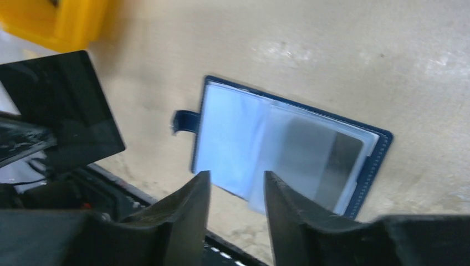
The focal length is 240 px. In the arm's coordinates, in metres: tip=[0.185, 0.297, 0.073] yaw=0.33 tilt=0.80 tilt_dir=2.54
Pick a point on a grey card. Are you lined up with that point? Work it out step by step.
Grey card: at (319, 158)
Where the gripper would land if lowered straight down: (275, 155)
Error right in the picture ≈ 0.036 m
Error up in the picture ≈ 0.003 m
Picture right, in the arm's axes = (cos(yaw), sin(yaw)) = (cos(0.33), sin(0.33)) = (0.946, 0.324)
Picture up, in the arm's axes = (-sin(yaw), cos(yaw)) = (-0.324, 0.946)
Move = error right · picture right + error up · picture up = 0.036 · (0.946, 0.324) + 0.003 · (-0.324, 0.946) = (0.033, 0.015) m
New position = tip + move = (0.185, 0.297) + (0.033, 0.015) = (0.218, 0.312) m
Distance to move = √(0.033² + 0.015²) = 0.036 m
Lined up (within 0.02 m)? 0.036 ≥ 0.02, so no
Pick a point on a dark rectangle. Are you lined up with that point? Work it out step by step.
Dark rectangle: at (60, 105)
Where the gripper would land if lowered straight down: (275, 155)
Error right in the picture ≈ -0.124 m
Error up in the picture ≈ 0.042 m
Picture right, in the arm's axes = (cos(yaw), sin(yaw)) = (cos(0.33), sin(0.33)) = (0.946, 0.324)
Picture up, in the arm's axes = (-sin(yaw), cos(yaw)) = (-0.324, 0.946)
Move = error right · picture right + error up · picture up = -0.124 · (0.946, 0.324) + 0.042 · (-0.324, 0.946) = (-0.131, 0.000) m
New position = tip + move = (0.185, 0.297) + (-0.131, 0.000) = (0.054, 0.297) m
Distance to move = √((-0.131)² + 0.000²) = 0.131 m
Lined up (within 0.02 m)? 0.131 ≥ 0.02, so no
